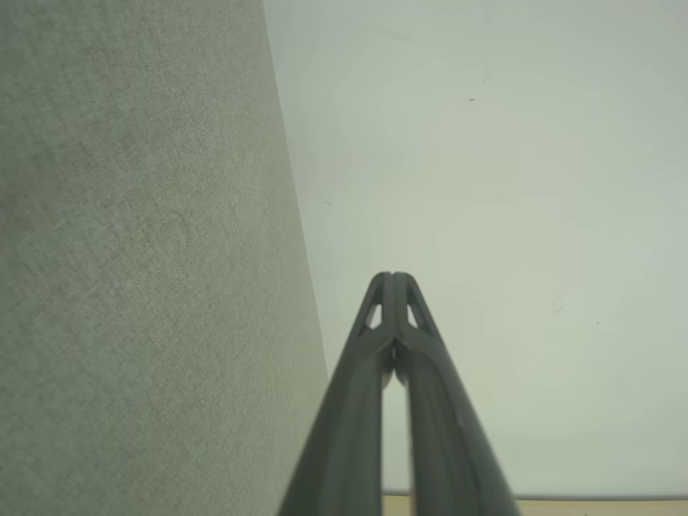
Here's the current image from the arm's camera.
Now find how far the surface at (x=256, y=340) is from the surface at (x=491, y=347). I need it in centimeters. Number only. 69
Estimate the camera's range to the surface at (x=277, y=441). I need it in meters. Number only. 0.38
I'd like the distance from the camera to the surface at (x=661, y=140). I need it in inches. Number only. 20
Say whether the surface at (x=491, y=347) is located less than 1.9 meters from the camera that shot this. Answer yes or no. Yes
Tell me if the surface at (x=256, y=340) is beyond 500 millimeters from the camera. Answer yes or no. No
